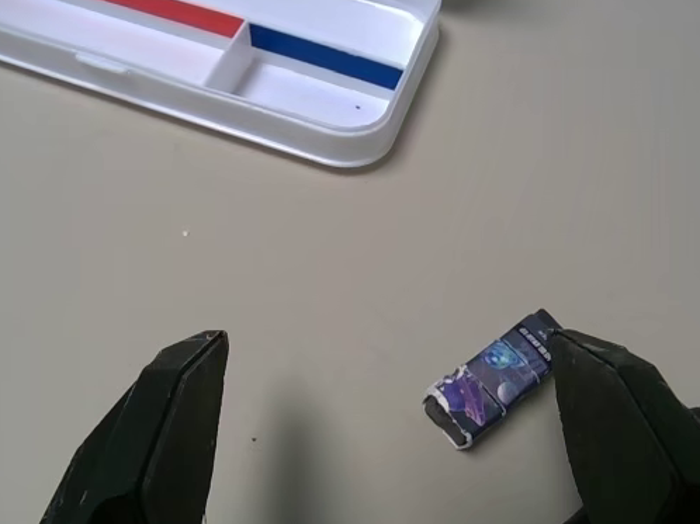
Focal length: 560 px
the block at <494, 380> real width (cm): 1.5
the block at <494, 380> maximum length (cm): 4.4
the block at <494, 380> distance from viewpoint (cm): 14.7
